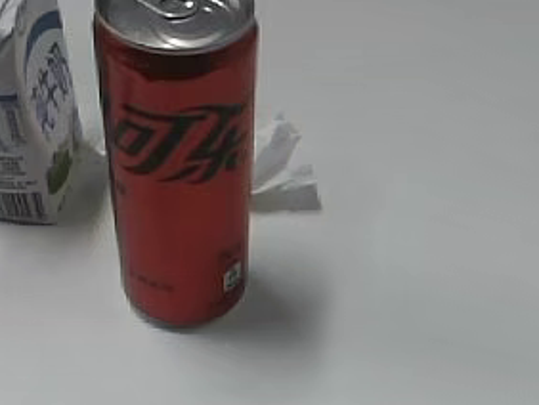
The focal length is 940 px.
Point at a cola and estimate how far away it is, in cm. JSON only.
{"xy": [176, 146], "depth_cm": 32.9}
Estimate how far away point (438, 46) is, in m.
0.56
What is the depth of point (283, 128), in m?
0.45
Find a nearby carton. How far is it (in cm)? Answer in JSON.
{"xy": [6, 85], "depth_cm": 37.7}
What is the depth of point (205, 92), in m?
0.31
